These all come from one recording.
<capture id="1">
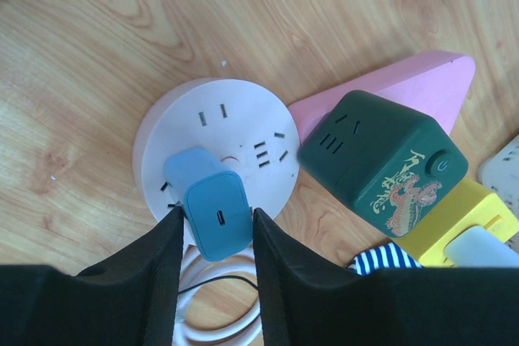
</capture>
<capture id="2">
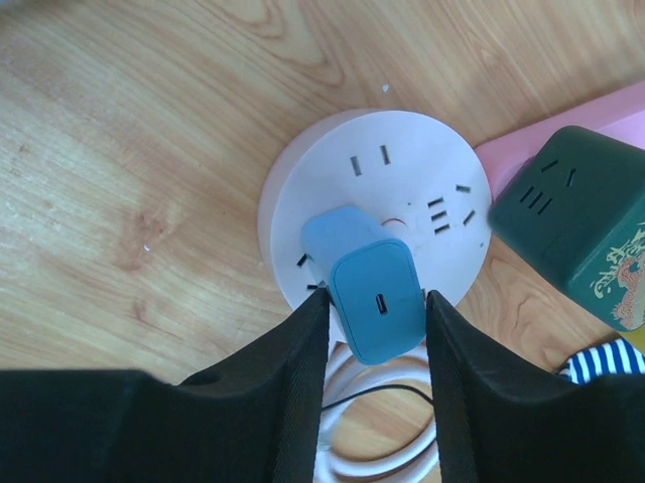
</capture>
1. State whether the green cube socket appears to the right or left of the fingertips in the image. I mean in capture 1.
Right
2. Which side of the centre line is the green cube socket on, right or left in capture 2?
Right
